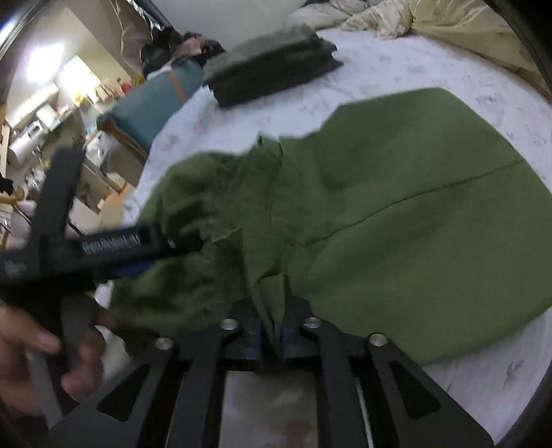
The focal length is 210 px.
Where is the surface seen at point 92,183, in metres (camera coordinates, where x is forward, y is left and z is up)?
(1.999, 2.236, 0.586)

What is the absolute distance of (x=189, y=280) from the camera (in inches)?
6.21

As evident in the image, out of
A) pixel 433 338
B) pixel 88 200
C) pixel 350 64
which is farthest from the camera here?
pixel 88 200

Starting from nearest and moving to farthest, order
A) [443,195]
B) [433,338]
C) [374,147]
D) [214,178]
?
[433,338] < [443,195] < [374,147] < [214,178]

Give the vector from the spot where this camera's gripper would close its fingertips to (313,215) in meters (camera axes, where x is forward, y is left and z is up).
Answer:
(0.017, -0.031, 0.046)

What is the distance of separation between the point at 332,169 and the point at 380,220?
0.195 feet

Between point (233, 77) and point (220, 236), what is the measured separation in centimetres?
40.2

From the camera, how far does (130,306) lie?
16.1cm

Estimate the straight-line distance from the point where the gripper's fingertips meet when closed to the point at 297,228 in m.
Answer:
0.045

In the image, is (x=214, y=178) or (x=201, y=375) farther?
(x=214, y=178)

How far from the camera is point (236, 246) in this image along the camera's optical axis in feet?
0.466

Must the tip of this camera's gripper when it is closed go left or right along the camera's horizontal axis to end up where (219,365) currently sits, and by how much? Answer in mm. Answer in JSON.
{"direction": "left", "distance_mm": 17}

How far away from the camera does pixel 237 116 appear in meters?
0.409

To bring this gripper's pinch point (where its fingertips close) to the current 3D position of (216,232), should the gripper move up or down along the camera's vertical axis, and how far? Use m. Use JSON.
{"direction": "up", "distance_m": 0.035}

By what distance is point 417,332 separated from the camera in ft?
0.279

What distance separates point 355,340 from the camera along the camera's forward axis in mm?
70

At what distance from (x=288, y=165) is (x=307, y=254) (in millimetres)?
76

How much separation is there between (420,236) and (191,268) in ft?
0.541

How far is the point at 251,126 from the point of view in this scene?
0.352 m

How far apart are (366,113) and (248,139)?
0.217 meters

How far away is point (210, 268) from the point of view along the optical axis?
0.151m

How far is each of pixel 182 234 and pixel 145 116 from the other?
1.829ft

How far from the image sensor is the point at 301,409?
10.3cm

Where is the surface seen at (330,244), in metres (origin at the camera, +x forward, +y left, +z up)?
(0.133, -0.041, -0.009)

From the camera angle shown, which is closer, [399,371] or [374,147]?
[399,371]

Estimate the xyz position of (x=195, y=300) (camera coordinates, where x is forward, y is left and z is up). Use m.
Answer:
(0.151, 0.056, -0.055)

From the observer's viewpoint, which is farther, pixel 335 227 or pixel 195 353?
pixel 335 227
